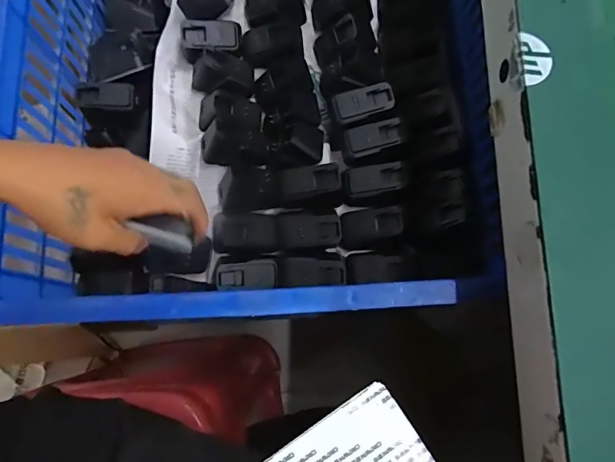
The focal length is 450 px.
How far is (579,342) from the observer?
0.28 meters

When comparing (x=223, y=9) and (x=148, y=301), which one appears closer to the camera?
(x=148, y=301)

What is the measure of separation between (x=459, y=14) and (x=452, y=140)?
5.54 inches

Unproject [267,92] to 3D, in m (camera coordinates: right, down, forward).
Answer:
(-0.046, -0.157, 0.514)

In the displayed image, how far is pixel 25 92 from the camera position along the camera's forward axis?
1.388 feet

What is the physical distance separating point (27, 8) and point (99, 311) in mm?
301

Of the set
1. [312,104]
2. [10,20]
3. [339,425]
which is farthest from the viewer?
[312,104]

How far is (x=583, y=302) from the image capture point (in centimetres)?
28.1

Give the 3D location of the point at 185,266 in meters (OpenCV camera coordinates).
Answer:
(-0.125, 0.037, 0.464)

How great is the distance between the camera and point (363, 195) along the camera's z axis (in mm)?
470

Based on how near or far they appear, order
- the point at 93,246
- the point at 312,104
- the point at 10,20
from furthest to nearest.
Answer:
the point at 312,104 > the point at 10,20 > the point at 93,246

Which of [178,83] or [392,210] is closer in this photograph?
[392,210]

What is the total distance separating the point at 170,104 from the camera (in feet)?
1.65

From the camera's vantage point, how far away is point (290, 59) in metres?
0.50

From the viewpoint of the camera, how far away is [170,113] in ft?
1.62

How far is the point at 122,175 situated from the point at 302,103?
235 millimetres

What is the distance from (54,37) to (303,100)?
268 millimetres

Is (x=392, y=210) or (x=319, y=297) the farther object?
(x=392, y=210)

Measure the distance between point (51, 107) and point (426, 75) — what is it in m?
0.40

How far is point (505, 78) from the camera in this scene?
31.6cm

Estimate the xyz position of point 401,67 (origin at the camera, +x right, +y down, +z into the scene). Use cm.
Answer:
(10.8, -18.8, 52.1)

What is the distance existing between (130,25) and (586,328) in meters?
0.57

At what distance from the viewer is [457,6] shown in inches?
19.42
